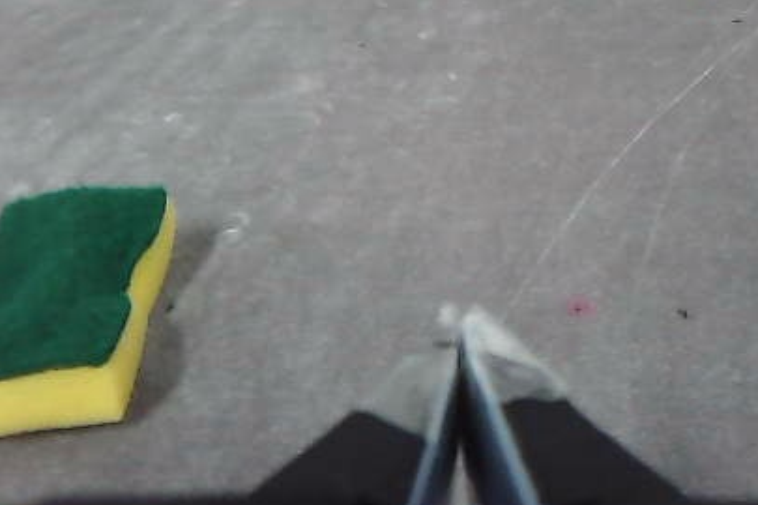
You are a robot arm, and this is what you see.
<question>Could you tell me how far to the left or right the sponge is from the fingers? Report lengths in centimeters. A rough figure will do.</question>
<answer>13 cm to the left</answer>
<question>Looking down the gripper's axis, how far ahead of the tips is the sponge? Report lengths in centimeters. A rough figure will do.</question>
<answer>11 cm</answer>
<question>In the wrist camera, up or down from the end effector centerline, how far is the sponge? Report lengths in centimeters. A rough figure will do.</question>
<answer>8 cm down</answer>
